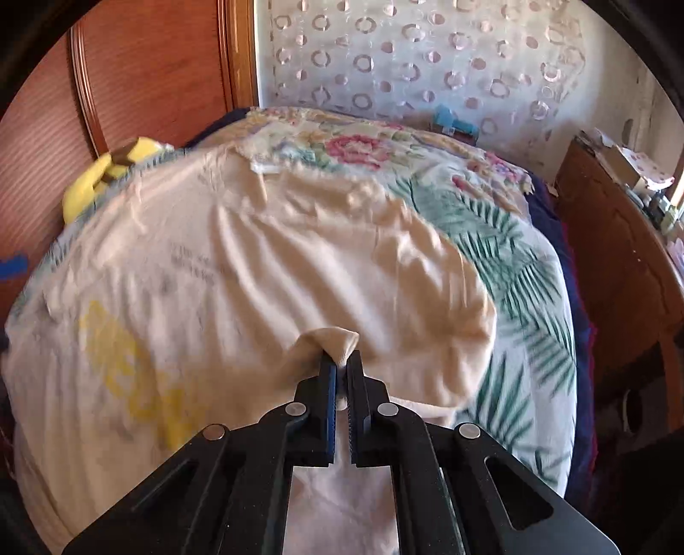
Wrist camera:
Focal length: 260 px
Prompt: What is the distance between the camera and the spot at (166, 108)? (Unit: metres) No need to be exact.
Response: 0.67 metres

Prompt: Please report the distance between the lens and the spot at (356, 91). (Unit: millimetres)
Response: 1520 millimetres

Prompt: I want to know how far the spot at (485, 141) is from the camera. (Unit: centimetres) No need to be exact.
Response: 144 centimetres

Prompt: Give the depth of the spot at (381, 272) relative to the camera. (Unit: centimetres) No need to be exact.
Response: 22 centimetres

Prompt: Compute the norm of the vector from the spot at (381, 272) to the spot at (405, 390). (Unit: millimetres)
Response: 101 millimetres

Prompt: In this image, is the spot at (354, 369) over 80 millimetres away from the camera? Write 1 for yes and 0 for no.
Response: 1

